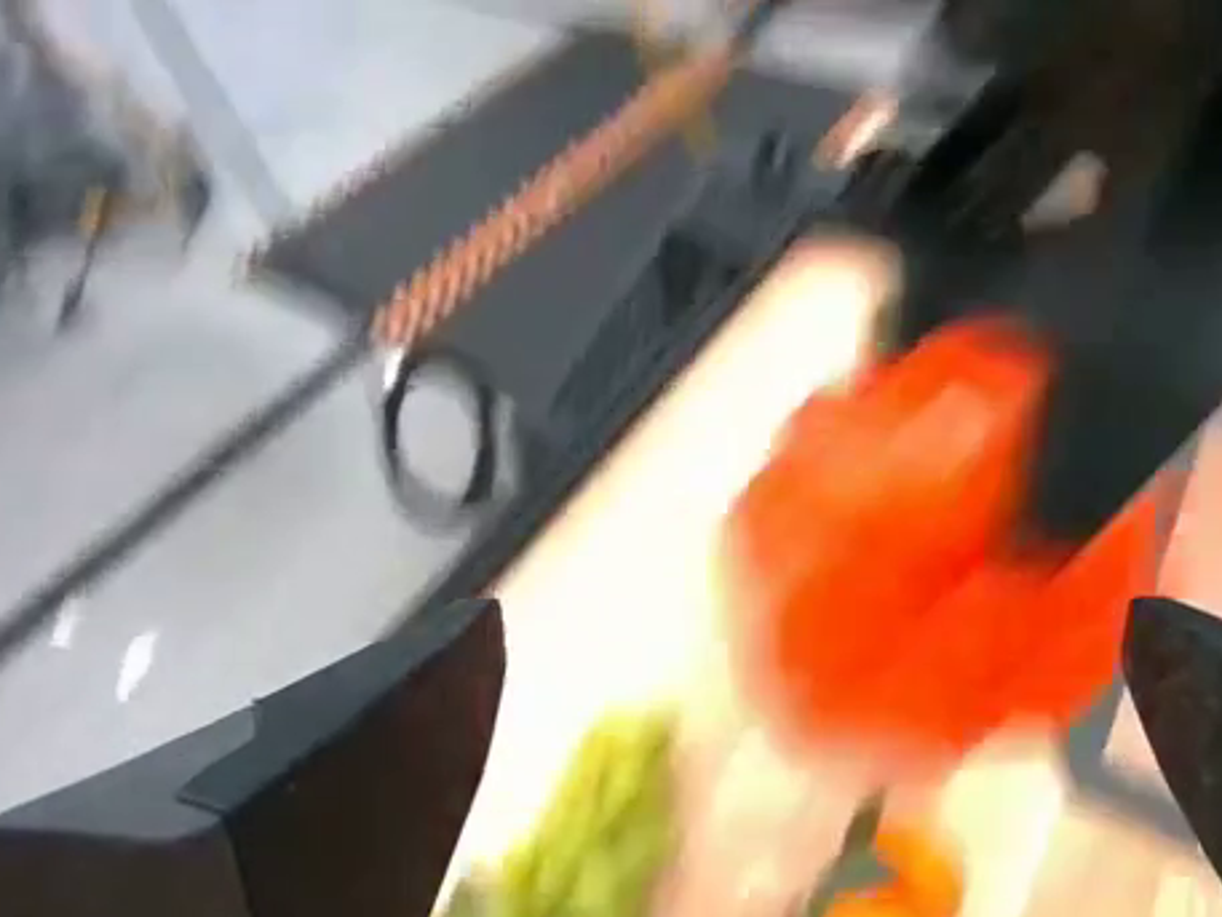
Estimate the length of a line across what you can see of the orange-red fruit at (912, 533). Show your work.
Real size ≈ 7.3 cm
Endpoints: (811, 400), (1058, 726)
Apparent size = √((1058 - 811)² + (726 - 400)²) = 409 px
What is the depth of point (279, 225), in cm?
209.7
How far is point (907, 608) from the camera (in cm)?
13.5
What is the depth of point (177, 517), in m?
1.561
